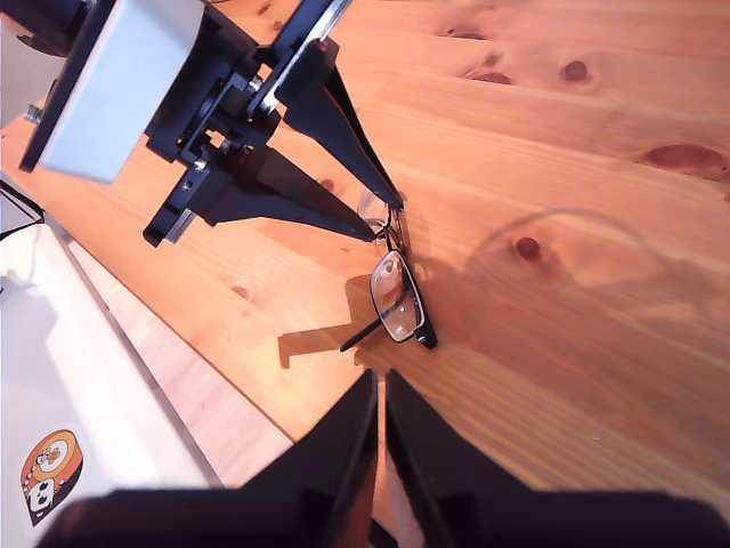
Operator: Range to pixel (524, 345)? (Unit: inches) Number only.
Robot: 9.6
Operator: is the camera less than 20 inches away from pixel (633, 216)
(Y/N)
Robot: Y
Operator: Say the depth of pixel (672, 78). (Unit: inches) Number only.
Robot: 12.5
